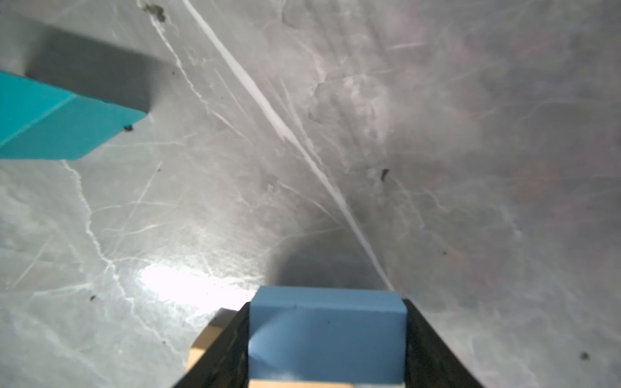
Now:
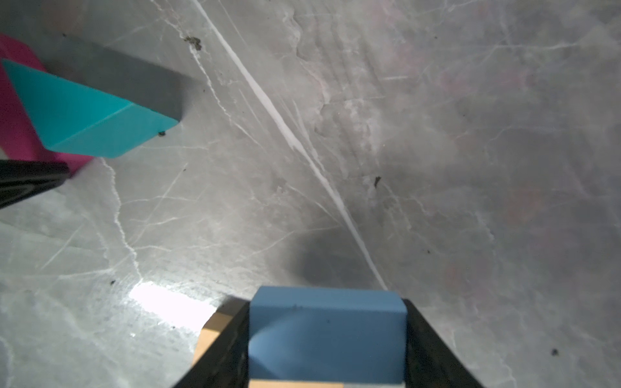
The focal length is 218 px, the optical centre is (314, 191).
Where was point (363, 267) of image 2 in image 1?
[369, 273]
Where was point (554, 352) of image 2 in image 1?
[584, 356]
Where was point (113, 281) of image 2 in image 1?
[93, 297]
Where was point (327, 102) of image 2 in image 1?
[322, 80]
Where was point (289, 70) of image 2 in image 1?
[274, 41]
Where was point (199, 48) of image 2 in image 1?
[162, 20]
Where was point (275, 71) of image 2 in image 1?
[258, 44]
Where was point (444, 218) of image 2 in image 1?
[463, 214]
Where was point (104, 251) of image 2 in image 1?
[79, 264]
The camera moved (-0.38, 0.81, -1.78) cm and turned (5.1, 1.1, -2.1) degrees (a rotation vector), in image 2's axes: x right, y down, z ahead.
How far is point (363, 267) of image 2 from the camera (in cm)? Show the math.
Same point in image 1: (369, 273)
Lens distortion: small
With the camera's turn undone = (369, 273) rotated by (-5.1, -1.1, 2.1) degrees = (363, 298)
Parallax in y = 298 - 267 = 31 px
Pixels from centre = 298 - 191 = 107 px
Depth = (focal length * move down - pixels from centre * move ahead) / parallax = (218 * 0.81 - 107 * (-1.78)) / 31 = (176.58 - (-190.46)) / 31 = 367.04 / 31 = 11.8 cm
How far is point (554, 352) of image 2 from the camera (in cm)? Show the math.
Same point in image 1: (584, 356)
Lens distortion: small, but non-square pixels can throw off triangulation
Depth by eye: about 12.7 cm
